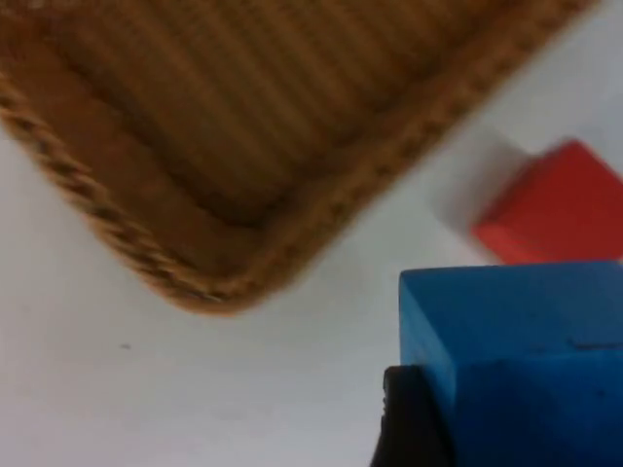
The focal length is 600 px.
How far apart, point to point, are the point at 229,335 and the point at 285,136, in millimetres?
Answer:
Just about 99 millimetres.
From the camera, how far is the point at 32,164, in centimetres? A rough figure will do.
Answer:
30 centimetres or so.
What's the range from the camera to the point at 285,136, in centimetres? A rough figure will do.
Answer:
It's roughly 28 centimetres from the lens.
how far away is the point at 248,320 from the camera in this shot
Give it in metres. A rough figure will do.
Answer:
Its depth is about 0.29 metres.
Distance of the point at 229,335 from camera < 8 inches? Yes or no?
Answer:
No.
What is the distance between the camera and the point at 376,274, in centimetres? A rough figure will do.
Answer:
I'd estimate 29 centimetres.
